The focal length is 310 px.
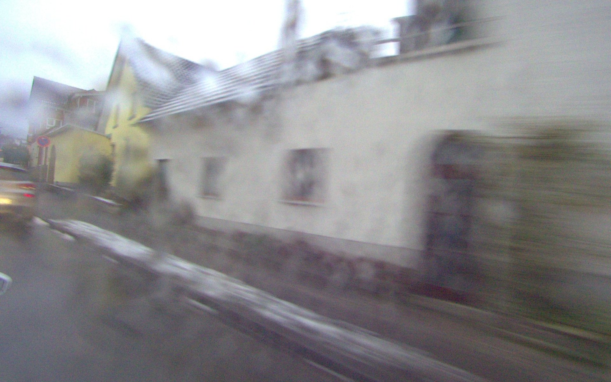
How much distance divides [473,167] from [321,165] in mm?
2663

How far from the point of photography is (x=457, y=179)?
191 inches

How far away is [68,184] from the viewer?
18.6m

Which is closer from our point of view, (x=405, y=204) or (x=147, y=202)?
(x=405, y=204)

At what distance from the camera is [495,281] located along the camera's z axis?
4.36 meters

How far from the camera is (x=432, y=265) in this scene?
5.07 meters

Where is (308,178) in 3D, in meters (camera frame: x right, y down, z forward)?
(0.03, -0.42, 6.61)

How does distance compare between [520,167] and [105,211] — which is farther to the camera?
[105,211]

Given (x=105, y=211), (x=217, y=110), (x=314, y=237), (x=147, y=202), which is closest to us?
(x=314, y=237)

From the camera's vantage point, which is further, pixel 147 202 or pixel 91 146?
pixel 91 146

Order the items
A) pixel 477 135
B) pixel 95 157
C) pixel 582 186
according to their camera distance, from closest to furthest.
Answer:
1. pixel 582 186
2. pixel 477 135
3. pixel 95 157

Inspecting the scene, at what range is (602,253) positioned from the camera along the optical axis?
3.76 m

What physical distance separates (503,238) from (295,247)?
3572 millimetres

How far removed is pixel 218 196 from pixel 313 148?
3434 millimetres

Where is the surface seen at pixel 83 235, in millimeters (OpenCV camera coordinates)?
(-5152, 797, 7255)

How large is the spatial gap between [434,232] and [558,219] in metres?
1.57

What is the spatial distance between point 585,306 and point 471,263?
1327 millimetres

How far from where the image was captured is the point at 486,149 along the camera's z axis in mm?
4675

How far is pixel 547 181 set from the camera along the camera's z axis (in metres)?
4.06

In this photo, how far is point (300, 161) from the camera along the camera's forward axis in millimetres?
6787

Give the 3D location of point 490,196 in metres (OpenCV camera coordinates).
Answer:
(2.70, -0.04, 4.63)

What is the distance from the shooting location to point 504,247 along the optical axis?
14.3 feet

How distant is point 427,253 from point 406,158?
153 cm
